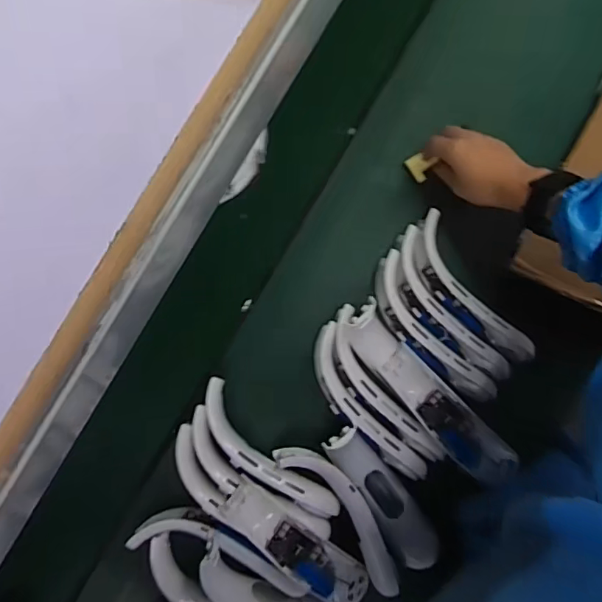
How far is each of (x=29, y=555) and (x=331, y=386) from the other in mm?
328

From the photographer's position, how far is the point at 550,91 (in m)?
0.66

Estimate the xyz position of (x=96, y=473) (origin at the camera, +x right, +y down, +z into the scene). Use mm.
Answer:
(-217, 183, 546)

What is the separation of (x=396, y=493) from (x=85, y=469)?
0.34 m

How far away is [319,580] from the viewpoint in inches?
21.45

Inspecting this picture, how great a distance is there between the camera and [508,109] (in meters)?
0.69

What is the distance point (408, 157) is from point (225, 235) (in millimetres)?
240

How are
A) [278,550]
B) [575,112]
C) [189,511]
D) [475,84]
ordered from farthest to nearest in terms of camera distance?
[475,84], [575,112], [189,511], [278,550]

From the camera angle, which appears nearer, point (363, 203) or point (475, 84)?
point (363, 203)

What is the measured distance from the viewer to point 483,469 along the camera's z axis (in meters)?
0.56

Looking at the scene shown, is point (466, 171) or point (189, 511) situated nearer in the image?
point (466, 171)

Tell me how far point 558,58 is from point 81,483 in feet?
2.46

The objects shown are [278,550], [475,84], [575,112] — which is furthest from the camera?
[475,84]

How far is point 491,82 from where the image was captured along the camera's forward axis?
2.272 feet

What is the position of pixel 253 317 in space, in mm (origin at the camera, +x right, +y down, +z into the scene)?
(-57, 20, 608)

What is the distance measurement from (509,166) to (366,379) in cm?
25.9

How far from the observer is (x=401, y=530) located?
22.69 inches

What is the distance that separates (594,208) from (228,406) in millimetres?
410

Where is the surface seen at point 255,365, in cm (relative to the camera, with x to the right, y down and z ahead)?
(-5.3, 7.6, 60.0)

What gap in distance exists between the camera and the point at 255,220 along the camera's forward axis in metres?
0.62

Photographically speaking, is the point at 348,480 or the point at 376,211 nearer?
the point at 348,480

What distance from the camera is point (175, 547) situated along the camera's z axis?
56.6cm

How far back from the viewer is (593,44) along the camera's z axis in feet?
2.06
